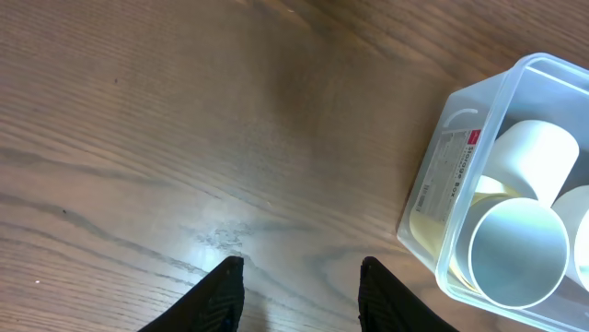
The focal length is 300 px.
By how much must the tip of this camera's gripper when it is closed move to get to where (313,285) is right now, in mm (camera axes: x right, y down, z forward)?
(18, 84, 208)

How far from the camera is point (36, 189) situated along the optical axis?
26.8 cm

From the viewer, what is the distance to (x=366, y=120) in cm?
29.6

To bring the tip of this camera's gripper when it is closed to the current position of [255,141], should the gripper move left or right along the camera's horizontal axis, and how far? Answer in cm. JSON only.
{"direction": "left", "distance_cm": 3.8}

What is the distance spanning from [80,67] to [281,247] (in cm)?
24.6

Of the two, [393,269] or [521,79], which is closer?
[521,79]

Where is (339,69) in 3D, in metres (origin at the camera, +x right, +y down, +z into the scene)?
(0.041, -0.096, 0.290)

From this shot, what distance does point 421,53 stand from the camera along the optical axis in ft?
0.97

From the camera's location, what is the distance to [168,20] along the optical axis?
269 mm

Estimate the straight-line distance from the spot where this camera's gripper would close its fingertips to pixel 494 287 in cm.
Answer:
18.4

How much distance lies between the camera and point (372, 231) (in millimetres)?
306

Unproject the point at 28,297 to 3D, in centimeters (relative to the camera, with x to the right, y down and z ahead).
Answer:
(-24.8, 11.9, 27.5)

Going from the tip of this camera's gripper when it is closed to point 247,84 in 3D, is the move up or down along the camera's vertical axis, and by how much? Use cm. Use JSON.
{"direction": "up", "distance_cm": 11.3}

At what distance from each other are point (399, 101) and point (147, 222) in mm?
271

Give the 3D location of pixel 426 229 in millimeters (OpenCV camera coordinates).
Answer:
(108, 50, 247)

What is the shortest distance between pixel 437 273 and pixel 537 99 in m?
0.17

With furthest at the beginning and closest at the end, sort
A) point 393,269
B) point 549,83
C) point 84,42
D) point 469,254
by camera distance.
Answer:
point 393,269, point 84,42, point 549,83, point 469,254

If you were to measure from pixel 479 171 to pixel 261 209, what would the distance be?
0.610ft

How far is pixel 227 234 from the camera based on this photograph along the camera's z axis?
290mm

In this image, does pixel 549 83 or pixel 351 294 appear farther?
pixel 351 294

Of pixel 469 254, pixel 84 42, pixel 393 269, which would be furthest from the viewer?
pixel 393 269

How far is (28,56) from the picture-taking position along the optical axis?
0.850 feet

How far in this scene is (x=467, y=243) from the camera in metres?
0.19

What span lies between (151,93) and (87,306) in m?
0.21

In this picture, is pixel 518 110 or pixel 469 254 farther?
pixel 518 110

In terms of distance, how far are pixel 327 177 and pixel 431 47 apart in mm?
167

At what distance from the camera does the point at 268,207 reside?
0.959 feet
